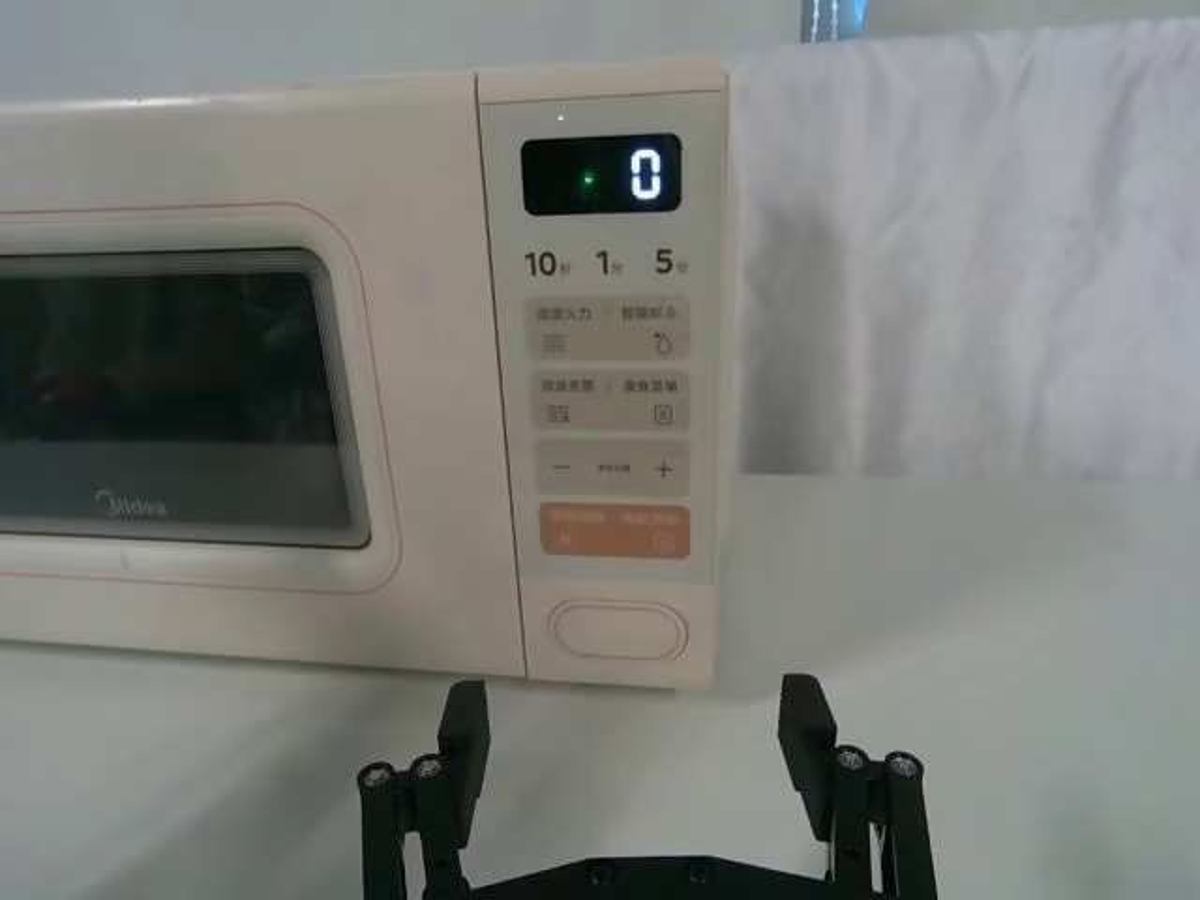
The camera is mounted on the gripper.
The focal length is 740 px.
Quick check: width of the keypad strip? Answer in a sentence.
Edge to edge, the keypad strip spans 0.9 inches.
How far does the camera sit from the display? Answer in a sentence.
Along the camera's viewing axis, the display is 9.5 inches out.
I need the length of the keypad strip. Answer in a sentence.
The longest side of the keypad strip is approximately 2.3 inches.
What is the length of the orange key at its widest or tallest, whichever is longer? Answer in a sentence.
The longest measurement of the orange key is around 2.3 inches.
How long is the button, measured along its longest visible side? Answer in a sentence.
The longest side of the button is approximately 2.2 inches.
